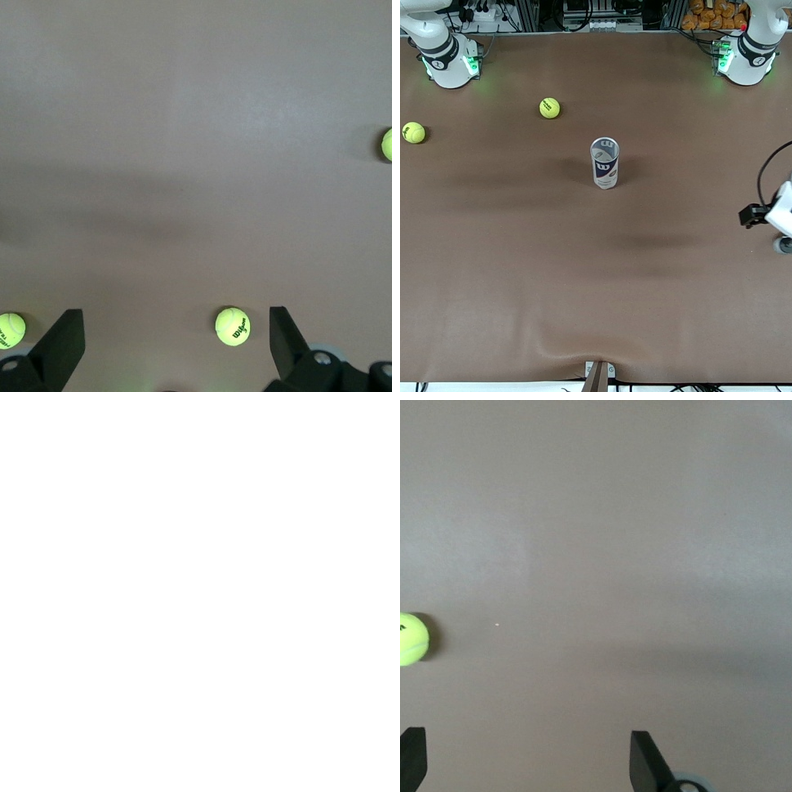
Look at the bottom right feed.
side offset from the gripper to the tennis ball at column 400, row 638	17.3 centimeters to the left.
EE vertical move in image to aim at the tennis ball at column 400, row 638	Up.
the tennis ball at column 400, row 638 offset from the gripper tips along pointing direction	26.0 centimeters.
